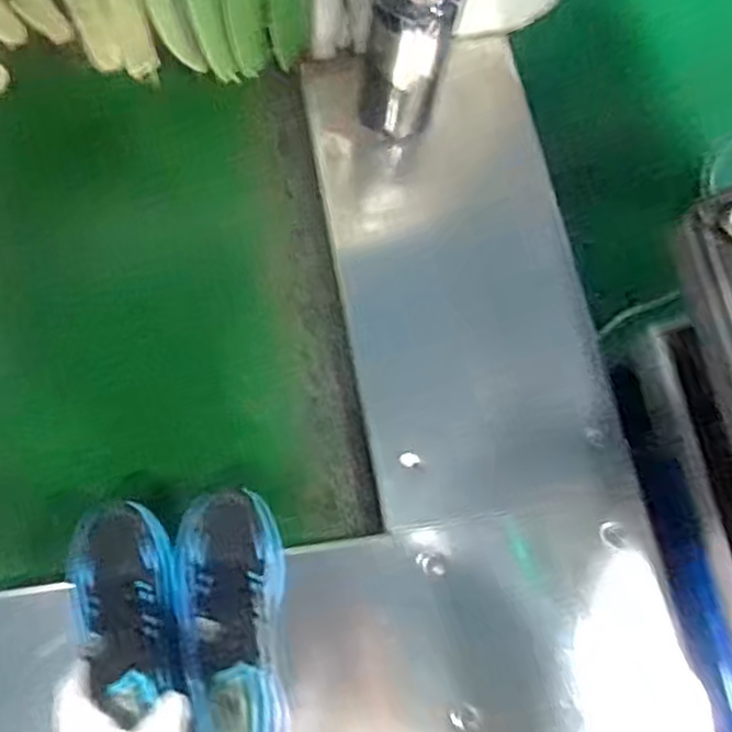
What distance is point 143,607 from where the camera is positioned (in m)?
0.617

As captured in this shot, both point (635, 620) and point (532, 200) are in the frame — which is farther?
point (532, 200)

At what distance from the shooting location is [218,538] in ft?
2.198

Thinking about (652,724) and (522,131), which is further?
(522,131)

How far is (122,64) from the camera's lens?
2.617ft

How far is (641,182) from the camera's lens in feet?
5.668

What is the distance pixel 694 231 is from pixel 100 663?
1.972 feet

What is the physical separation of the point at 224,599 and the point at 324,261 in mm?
366

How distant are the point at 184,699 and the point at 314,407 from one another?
0.994 ft

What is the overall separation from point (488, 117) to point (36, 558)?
0.669m

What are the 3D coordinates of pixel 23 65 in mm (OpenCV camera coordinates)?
(-446, -390, 920)

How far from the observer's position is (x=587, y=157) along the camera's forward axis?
5.941 ft

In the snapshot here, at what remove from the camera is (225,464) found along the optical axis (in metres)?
0.792

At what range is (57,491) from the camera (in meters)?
0.766

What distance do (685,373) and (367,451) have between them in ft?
1.175

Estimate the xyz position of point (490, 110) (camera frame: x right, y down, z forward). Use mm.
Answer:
(128, -281, 858)

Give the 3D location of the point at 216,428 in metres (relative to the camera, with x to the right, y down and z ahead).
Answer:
(-0.165, 0.067, 0.811)

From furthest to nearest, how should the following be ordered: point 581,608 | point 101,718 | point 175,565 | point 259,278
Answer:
1. point 259,278
2. point 581,608
3. point 175,565
4. point 101,718

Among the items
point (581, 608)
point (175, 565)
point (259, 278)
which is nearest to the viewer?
point (175, 565)

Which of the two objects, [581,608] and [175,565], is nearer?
[175,565]

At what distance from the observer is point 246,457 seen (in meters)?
0.794

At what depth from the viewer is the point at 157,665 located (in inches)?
23.68

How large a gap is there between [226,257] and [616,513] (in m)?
0.481
